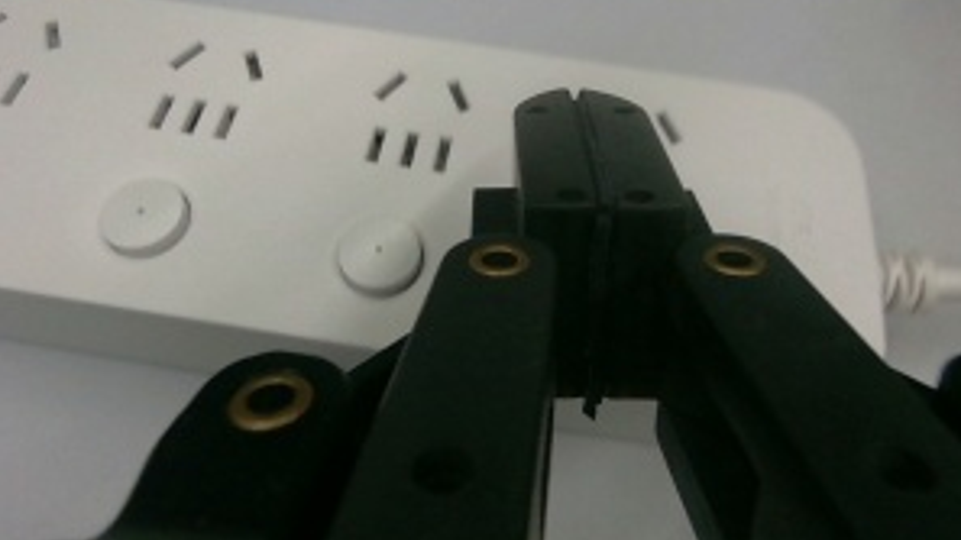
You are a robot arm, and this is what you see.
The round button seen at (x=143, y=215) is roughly 1.5 centimeters across.
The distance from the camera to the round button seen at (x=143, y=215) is 12.2 centimeters.
